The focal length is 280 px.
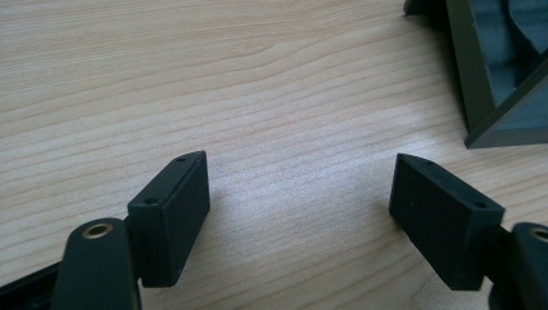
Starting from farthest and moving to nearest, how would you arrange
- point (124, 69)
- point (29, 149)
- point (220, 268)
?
point (124, 69), point (29, 149), point (220, 268)

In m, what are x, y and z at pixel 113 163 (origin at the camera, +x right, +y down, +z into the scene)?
(-0.068, 0.003, 0.118)

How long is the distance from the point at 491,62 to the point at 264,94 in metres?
0.098

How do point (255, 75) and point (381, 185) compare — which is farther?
point (255, 75)

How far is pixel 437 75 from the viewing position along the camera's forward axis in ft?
0.470

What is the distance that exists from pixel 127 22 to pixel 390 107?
0.152 meters

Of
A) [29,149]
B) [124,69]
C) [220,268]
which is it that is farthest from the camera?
[124,69]

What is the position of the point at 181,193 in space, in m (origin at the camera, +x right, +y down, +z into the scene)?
(-0.023, 0.010, 0.071)

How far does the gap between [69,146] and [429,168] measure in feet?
0.461

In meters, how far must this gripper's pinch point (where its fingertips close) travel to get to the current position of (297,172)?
0.004

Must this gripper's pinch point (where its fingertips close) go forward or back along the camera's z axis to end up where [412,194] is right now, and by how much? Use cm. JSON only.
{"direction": "back", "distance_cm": 3.2}

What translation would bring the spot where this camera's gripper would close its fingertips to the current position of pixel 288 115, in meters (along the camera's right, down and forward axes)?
(-0.003, -0.026, 0.017)

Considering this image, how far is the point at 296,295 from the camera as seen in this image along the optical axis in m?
0.096

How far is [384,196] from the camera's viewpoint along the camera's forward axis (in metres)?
0.113

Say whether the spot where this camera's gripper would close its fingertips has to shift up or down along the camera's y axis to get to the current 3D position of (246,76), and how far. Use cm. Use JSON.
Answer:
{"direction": "up", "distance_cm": 4.7}

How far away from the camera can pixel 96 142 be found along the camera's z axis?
0.123 m

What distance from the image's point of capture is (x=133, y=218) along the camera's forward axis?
0.205 ft

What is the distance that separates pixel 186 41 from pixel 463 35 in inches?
5.41

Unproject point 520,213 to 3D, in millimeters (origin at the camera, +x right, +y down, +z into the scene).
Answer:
(96, 23, 109)

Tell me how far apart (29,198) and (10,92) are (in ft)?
0.201

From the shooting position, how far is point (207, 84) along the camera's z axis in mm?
139

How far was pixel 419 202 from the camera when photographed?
0.078 metres

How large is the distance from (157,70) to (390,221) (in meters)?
0.130

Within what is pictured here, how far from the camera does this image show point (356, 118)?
0.428 ft

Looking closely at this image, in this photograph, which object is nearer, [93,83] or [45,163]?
[45,163]

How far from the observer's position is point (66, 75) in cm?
14.0

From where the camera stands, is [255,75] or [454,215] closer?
[454,215]
